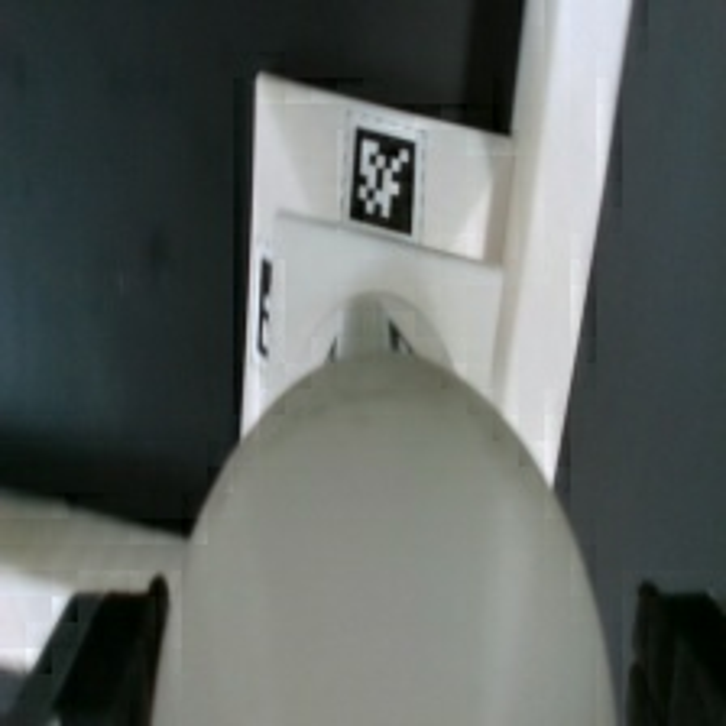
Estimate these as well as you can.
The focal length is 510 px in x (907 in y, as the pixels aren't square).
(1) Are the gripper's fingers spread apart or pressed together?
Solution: The fingers are spread apart, with a rounded object between them.
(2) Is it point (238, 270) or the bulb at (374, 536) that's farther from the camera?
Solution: point (238, 270)
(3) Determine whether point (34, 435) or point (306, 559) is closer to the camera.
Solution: point (306, 559)
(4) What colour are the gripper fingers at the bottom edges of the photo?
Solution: The gripper fingers are black.
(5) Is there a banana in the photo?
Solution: No, there isn't.
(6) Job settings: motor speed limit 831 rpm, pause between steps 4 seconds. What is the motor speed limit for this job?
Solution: 831 rpm
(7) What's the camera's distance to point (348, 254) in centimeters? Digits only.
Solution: 12.0
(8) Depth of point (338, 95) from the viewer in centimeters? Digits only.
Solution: 17.3
